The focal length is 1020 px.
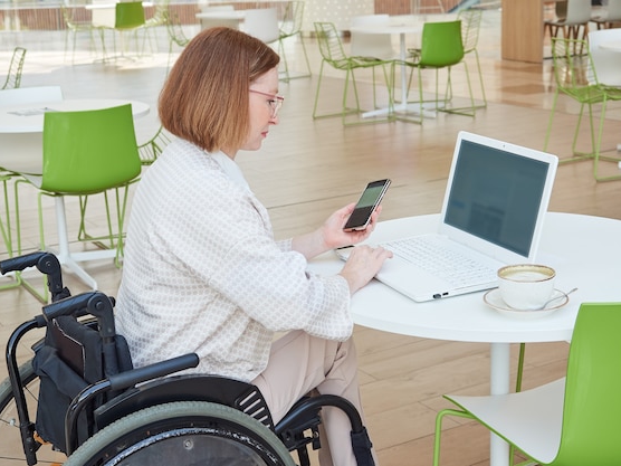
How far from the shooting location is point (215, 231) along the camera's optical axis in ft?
5.99

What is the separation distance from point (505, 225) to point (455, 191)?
21 centimetres

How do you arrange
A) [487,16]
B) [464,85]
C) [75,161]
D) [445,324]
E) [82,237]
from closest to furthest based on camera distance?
1. [445,324]
2. [75,161]
3. [82,237]
4. [464,85]
5. [487,16]

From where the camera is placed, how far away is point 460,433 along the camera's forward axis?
291 cm

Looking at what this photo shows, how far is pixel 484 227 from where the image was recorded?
2.12 meters

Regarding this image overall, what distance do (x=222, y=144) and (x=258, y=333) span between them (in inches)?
14.6

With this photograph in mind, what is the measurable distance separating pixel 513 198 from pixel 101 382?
89 cm

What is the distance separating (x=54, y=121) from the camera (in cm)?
412

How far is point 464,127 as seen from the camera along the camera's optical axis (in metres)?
7.74

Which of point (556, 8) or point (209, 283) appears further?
point (556, 8)

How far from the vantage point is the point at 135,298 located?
196 centimetres

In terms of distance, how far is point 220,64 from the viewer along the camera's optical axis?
1.95 meters

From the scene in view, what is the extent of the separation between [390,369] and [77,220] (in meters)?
2.80

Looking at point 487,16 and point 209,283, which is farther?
point 487,16

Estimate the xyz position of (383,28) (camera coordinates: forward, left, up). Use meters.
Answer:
(8.43, -0.61, 1.69)

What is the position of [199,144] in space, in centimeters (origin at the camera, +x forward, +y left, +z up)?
(197, 22, 17)

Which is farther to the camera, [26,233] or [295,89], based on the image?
[295,89]

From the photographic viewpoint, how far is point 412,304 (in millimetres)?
1892

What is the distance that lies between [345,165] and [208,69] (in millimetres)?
4841

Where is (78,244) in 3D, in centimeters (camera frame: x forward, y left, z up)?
(518, 118, -6)

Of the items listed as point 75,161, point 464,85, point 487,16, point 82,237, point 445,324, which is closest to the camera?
point 445,324

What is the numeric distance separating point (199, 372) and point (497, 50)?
11.5 meters

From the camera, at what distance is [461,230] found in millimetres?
2198
